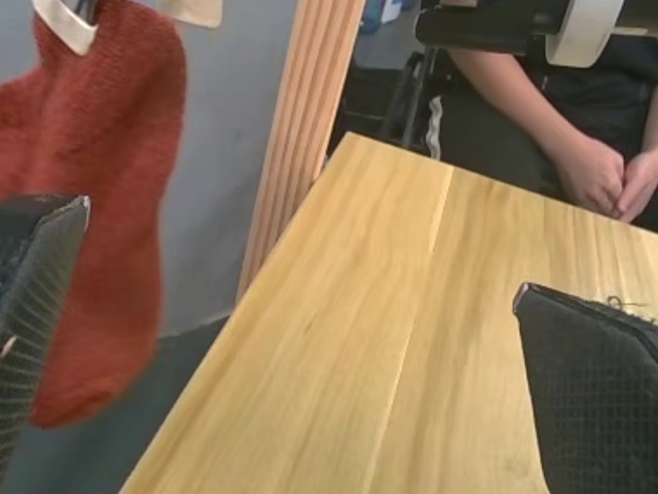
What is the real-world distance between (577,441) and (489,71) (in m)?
0.912

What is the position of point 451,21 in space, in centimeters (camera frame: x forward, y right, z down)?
(16.6, 2.9, -5.4)

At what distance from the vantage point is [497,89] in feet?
3.106

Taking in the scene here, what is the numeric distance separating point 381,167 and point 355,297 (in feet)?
0.518

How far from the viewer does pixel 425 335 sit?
39.7 cm

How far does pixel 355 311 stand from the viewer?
41.2cm

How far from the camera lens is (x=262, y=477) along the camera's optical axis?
32.1 centimetres

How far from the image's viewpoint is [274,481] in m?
0.321

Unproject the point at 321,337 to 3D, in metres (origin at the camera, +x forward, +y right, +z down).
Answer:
(0.394, -0.005, 0.051)

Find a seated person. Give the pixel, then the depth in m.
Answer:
[593,141], 0.946 m

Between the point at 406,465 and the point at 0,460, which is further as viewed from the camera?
the point at 406,465

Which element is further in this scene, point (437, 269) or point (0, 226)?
point (437, 269)

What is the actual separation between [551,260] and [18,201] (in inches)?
16.94

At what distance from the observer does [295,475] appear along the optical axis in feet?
1.066

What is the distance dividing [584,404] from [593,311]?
0.039 feet

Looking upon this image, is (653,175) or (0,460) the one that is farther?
(653,175)

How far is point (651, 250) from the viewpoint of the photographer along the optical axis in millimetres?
510

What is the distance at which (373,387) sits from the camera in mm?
368
